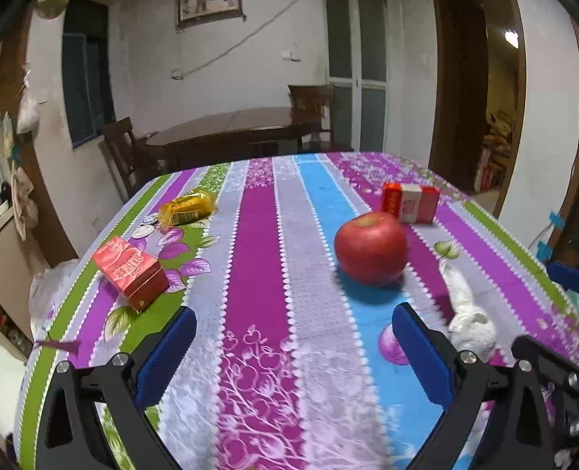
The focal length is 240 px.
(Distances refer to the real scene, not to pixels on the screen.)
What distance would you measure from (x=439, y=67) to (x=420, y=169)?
170.2cm

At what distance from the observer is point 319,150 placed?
6.352ft

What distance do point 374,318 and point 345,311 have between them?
2.8cm

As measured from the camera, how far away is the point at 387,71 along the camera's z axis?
1808mm

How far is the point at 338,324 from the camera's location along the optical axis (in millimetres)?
195

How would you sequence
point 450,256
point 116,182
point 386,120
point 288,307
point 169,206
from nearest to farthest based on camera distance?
point 288,307, point 450,256, point 169,206, point 116,182, point 386,120

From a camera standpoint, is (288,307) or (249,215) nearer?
(288,307)

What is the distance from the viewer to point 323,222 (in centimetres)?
33.4

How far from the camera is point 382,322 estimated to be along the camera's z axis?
0.624 ft

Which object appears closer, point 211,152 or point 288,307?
point 288,307

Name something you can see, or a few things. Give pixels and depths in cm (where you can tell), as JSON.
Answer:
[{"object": "wad", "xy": [470, 324], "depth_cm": 14.2}, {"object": "red juice carton", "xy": [131, 272], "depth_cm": 21.1}, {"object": "apple", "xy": [370, 248], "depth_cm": 19.8}, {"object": "white plastic sheet", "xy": [47, 281]}, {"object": "yellow wrapper", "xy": [187, 211], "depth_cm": 34.9}]

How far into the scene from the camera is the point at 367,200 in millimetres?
383

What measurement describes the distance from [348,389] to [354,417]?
24 millimetres

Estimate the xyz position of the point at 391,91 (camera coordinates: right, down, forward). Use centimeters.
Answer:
(99.7, -144.0, 191.4)

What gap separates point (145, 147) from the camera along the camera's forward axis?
105.3 centimetres

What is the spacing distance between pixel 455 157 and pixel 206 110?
92.00 inches

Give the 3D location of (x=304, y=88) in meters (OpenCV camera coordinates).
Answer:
(0.124, -1.261, 1.783)

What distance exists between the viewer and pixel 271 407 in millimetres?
137
